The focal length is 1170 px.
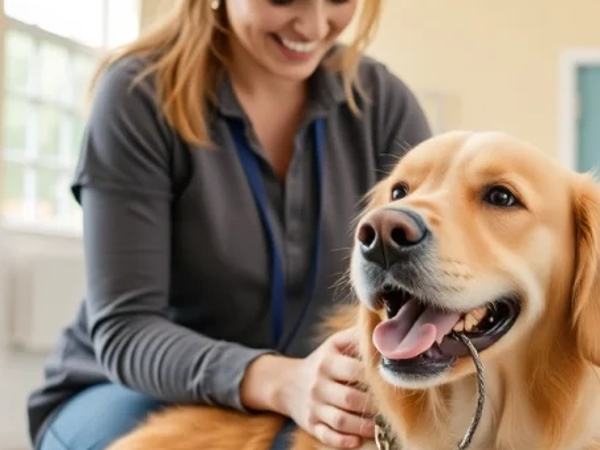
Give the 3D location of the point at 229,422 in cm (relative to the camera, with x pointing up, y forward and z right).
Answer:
(-26, 158, -9)

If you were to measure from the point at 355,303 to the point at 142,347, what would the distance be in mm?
317

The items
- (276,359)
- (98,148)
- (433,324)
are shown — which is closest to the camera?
(433,324)

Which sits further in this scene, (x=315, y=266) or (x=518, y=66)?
(x=518, y=66)

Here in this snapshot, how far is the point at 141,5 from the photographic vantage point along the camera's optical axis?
7.54 m

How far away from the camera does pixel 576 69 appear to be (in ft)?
26.4

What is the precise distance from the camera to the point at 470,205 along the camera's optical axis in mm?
1417

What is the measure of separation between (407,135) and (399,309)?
0.83 meters

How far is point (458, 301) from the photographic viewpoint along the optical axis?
4.32 feet

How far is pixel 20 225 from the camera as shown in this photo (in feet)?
20.7

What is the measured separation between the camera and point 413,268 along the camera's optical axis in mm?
1298

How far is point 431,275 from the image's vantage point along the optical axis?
1301 millimetres

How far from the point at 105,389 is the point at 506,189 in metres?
0.80

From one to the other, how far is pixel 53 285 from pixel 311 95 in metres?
4.30

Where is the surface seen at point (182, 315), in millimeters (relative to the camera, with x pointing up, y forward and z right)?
(-152, 2009, -196)

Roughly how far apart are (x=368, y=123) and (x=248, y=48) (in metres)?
0.26

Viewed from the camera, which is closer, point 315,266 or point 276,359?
point 276,359

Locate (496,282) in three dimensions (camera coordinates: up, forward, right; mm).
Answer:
(-68, 1352, 229)

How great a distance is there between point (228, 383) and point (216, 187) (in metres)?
0.44

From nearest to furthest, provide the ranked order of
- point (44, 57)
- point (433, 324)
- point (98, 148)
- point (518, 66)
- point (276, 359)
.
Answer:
point (433, 324) < point (276, 359) < point (98, 148) < point (44, 57) < point (518, 66)

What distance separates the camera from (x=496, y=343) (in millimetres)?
1381

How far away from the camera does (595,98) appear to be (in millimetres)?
7989

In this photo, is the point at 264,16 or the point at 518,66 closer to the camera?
the point at 264,16
